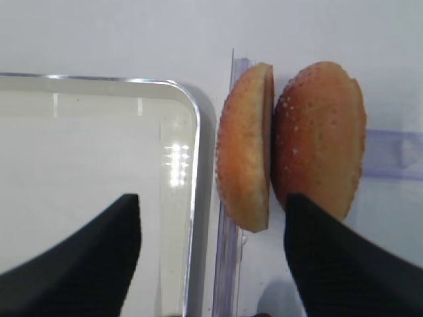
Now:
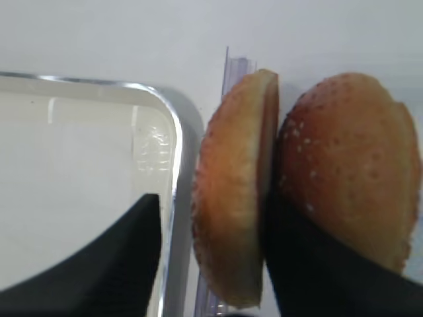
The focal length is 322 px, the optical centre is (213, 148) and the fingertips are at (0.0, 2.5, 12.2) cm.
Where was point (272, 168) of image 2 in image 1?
[270, 132]
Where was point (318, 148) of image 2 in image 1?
[299, 111]
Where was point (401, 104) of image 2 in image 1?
[353, 79]
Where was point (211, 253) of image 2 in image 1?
[233, 187]
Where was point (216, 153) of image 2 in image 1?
[233, 119]
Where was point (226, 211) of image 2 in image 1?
[243, 155]
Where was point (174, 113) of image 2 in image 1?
[193, 101]
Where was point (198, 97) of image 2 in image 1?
[211, 90]
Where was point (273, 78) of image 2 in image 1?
[269, 68]
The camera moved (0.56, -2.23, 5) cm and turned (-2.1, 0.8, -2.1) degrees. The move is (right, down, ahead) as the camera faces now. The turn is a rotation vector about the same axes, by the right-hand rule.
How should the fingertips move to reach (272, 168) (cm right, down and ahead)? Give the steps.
Match in image 1: (270, 132)
Lens distortion: small
Corrected for the turn = (270, 132) rotated by (2.1, -0.8, 2.1) degrees = (266, 122)
Parallax in y = 122 - 168 = -46 px
Pixels from centre = 122 - 148 = -26 px
Depth = (focal length × move down - pixels from centre × move ahead) / parallax = (322 × (-2.23) - (-26) × 5) / (-46) = (-718.06 - (-130)) / (-46) = -588.06 / (-46) = 12.8 cm
Right of the camera = (x - centre x) × depth / focal length = (272 - 213) × 12.8 / 322 = 2.3 cm
Down from the camera = (y - centre y) × depth / focal length = (168 - 148) × 12.8 / 322 = 0.8 cm
Offset = (right, down, depth) - fingertips = (2.3, 0.8, 12.8) - (0.0, 2.5, 12.2) = (2.3, -1.7, 0.6) cm
Between the fingers? maybe
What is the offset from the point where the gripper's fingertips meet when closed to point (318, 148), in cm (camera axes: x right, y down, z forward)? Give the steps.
Match in image 1: (299, 111)
Lens distortion: small
Corrected for the turn = (299, 111) rotated by (2.1, -0.8, 2.1) degrees = (296, 102)
Parallax in y = 102 - 148 = -46 px
Pixels from centre = 102 - 148 = -46 px
Depth = (focal length × move down - pixels from centre × move ahead) / parallax = (322 × (-2.23) - (-46) × 5) / (-46) = (-718.06 - (-230)) / (-46) = -488.06 / (-46) = 10.6 cm
Right of the camera = (x - centre x) × depth / focal length = (318 - 213) × 10.6 / 322 = 3.5 cm
Down from the camera = (y - centre y) × depth / focal length = (148 - 148) × 10.6 / 322 = 0.0 cm
Offset = (right, down, depth) - fingertips = (3.5, 0.0, 10.6) - (0.0, 2.5, 12.2) = (3.5, -2.5, -1.6) cm
Between the fingers? no
